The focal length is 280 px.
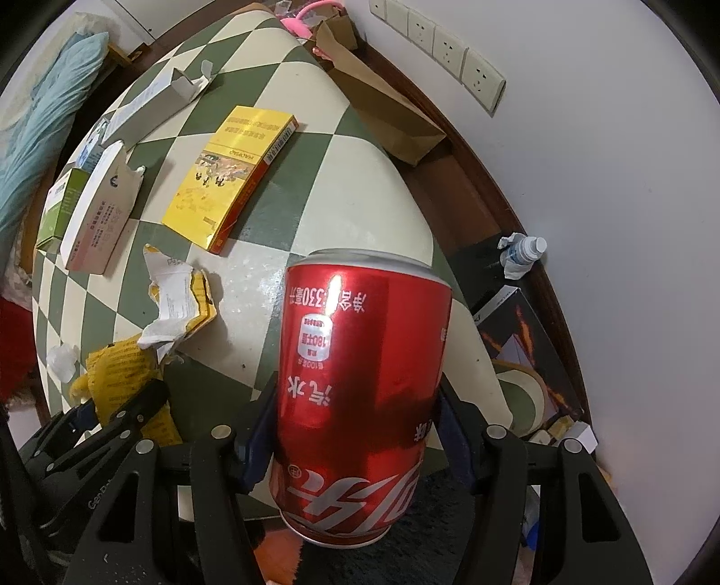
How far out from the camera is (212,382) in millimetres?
150

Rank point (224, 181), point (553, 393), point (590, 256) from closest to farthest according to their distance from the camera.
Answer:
point (224, 181)
point (590, 256)
point (553, 393)

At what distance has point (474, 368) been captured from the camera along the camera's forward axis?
0.135 meters

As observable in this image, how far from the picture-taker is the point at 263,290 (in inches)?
5.84

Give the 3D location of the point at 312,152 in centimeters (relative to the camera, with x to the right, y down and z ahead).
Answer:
(-2.8, -9.3, 15.0)

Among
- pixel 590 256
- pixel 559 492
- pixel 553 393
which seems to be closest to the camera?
pixel 559 492

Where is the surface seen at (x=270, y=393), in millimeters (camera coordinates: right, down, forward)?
(-31, 31, 92)

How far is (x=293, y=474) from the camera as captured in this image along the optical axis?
0.077 metres

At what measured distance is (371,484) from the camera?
75 millimetres

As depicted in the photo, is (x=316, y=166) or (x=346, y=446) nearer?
(x=346, y=446)

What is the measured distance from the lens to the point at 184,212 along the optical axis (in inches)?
5.67

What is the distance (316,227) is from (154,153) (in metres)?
0.189

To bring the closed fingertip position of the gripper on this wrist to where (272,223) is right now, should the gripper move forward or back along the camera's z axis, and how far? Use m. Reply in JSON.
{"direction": "forward", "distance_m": 0.021}

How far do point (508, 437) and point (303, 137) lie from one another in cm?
18.6

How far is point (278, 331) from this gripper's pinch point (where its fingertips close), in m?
0.053

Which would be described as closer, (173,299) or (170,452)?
(170,452)

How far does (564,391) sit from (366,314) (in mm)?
580

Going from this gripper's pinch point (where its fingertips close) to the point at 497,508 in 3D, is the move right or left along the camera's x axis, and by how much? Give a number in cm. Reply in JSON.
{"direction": "right", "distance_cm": 3.1}

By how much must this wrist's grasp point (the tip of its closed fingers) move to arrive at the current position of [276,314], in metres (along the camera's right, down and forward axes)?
(-0.046, -0.032, 0.018)

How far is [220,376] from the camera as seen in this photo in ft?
0.490

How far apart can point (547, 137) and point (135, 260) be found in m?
0.498

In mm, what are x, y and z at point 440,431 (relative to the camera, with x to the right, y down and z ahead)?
(30, 46, 91)

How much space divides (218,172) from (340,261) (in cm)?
12.6

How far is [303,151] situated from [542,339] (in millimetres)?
506

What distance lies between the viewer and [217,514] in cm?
4.3

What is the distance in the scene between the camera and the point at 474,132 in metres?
0.438

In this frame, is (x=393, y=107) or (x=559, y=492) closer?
(x=559, y=492)
